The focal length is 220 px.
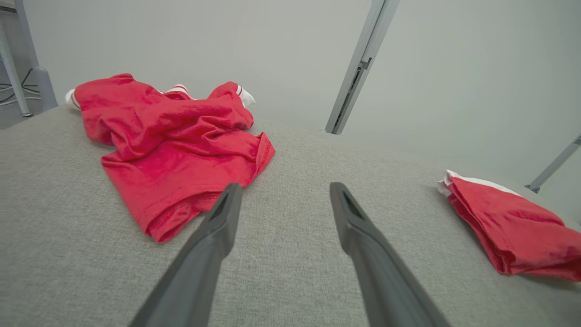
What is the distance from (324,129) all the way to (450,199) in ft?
1.833

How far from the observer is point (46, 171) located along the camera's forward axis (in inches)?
8.03

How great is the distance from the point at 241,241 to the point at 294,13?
671 mm

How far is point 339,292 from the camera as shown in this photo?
0.594 feet

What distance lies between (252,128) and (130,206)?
0.239 m

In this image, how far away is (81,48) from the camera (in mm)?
658

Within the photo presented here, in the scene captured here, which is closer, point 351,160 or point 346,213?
point 346,213

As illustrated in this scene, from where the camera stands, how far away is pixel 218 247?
76 millimetres

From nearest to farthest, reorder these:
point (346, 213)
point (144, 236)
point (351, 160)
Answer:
1. point (346, 213)
2. point (144, 236)
3. point (351, 160)

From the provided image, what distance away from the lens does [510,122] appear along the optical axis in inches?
31.93

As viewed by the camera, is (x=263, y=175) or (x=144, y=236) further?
(x=263, y=175)

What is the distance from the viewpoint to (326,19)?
0.631 m

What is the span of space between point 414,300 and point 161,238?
0.571 ft

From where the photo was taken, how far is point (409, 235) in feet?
0.822

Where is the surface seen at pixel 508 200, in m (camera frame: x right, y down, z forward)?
(0.301, 0.038, 0.295)

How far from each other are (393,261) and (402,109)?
0.847m

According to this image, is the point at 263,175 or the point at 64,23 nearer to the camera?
the point at 263,175

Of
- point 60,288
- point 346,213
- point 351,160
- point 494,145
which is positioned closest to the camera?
point 346,213

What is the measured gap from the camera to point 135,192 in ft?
0.620

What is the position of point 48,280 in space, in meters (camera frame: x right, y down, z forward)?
(-0.159, 0.071, 0.137)

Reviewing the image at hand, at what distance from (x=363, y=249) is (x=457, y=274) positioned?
0.741 ft

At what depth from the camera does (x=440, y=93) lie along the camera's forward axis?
0.754 metres

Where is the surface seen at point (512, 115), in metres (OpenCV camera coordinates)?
(0.831, -0.218, 0.795)
